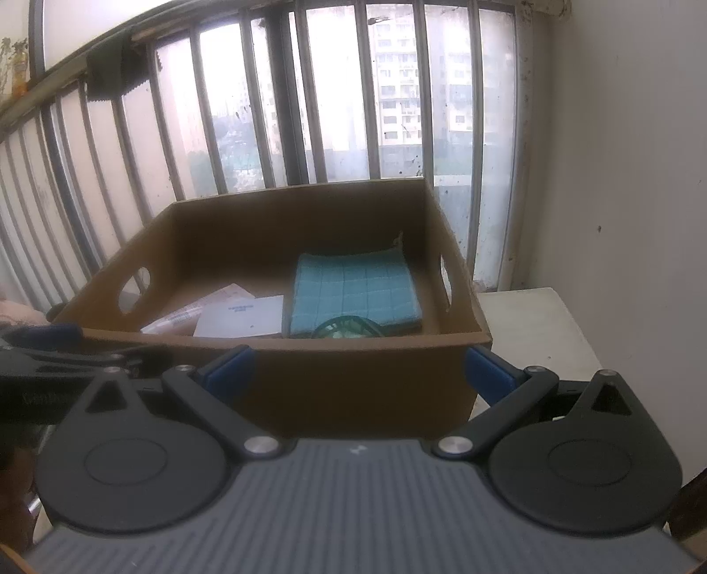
The white table seen at (535, 327) from point (194, 187), distance, in cm?
Answer:
86.2
What is the depth separation between the cloth seen at (354, 289) and the white wall seen at (619, 177), the farther of the two, in cm?
Answer:
6.6
Is the white table seen at (535, 327) more in the foreground than point (240, 77)? Return a boolean.
Answer:
True
